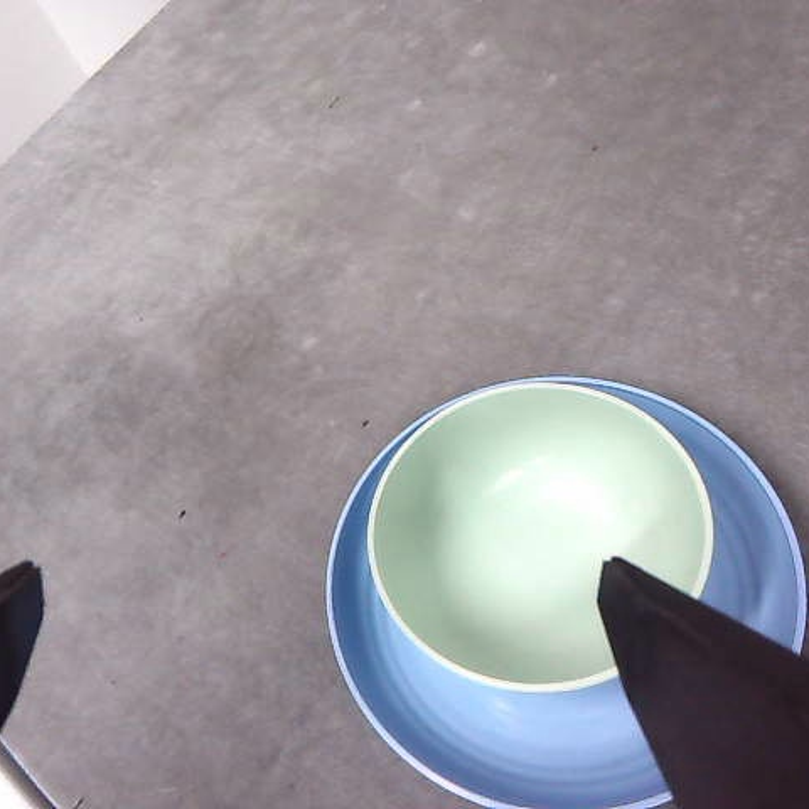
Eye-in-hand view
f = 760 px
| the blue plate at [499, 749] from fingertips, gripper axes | 74 millimeters right / 178 millimeters down / 139 millimeters forward |
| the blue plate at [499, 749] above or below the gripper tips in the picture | below |
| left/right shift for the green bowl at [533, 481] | 106 millimeters right |
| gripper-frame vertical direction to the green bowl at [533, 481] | down |
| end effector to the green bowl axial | 234 millimeters |
